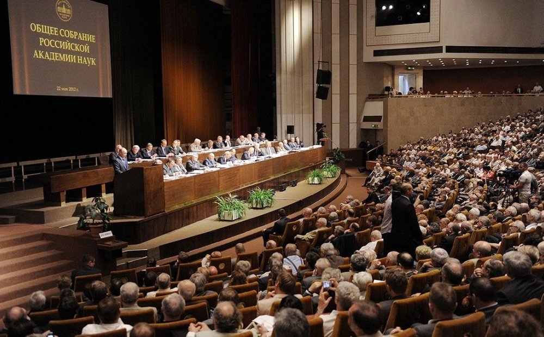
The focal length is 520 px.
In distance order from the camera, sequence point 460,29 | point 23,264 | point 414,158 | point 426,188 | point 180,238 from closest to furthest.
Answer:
point 23,264 < point 180,238 < point 426,188 < point 414,158 < point 460,29

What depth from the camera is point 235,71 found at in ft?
66.7

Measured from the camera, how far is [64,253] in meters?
7.86

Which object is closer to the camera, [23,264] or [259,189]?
[23,264]

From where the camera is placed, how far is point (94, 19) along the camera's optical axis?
13625mm

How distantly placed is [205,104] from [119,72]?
4.25 meters

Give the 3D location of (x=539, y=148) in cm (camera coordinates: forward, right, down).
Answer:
(1293, 663, -50)

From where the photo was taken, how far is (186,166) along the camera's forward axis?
1161 centimetres

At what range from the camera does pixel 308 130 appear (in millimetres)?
22688

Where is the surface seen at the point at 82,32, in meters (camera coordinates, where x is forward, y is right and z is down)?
(13.14, -4.77, -3.43)

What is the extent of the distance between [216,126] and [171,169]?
9.89 m

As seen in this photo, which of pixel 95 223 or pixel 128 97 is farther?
pixel 128 97

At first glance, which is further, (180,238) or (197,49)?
(197,49)

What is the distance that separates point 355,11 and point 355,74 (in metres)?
2.85

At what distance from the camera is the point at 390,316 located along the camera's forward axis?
11.4ft

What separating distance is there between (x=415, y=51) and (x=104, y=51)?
1448 cm

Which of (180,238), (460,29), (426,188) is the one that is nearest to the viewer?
(180,238)

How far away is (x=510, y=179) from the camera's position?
9.82m

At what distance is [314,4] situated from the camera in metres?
22.7

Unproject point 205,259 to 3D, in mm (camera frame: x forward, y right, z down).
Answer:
(6637, -847, 1151)

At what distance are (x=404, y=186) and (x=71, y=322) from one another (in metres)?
3.73

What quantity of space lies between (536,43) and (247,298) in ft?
77.4

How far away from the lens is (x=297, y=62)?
22.3 m
